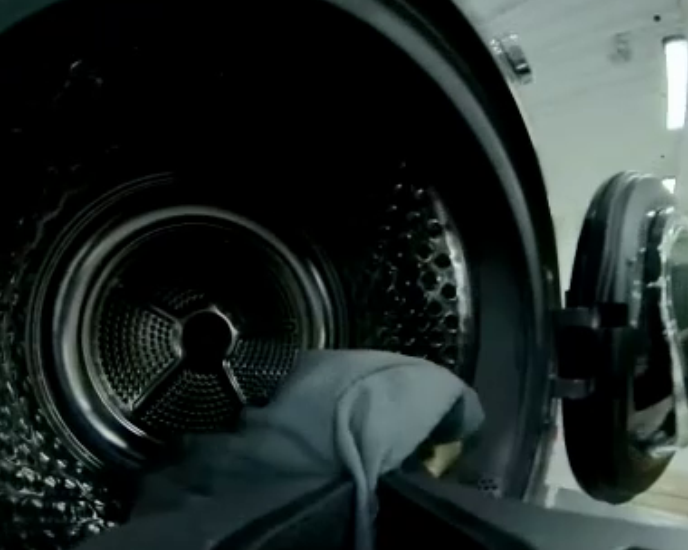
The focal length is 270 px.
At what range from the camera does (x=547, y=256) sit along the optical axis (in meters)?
0.22

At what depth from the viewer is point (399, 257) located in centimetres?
45.9

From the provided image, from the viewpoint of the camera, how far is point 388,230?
45.7 centimetres

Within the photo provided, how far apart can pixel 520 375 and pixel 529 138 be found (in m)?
0.21

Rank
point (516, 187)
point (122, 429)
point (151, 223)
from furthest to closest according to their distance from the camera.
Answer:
point (151, 223), point (122, 429), point (516, 187)

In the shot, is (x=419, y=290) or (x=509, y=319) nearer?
(x=509, y=319)

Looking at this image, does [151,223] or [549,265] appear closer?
[549,265]

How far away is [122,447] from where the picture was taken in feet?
1.05

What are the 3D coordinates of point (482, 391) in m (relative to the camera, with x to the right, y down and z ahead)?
(0.145, 0.117, 0.244)

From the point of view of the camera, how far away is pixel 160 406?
0.39 m

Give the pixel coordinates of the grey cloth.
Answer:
[373,424]

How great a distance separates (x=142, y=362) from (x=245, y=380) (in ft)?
0.63

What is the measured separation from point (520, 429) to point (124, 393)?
0.57 meters

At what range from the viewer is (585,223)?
0.23 meters

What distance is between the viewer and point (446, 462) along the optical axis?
0.683 ft

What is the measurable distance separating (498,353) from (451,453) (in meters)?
0.11

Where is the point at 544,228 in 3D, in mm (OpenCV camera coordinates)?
(184, -51, 223)

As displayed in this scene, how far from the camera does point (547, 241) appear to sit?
224mm
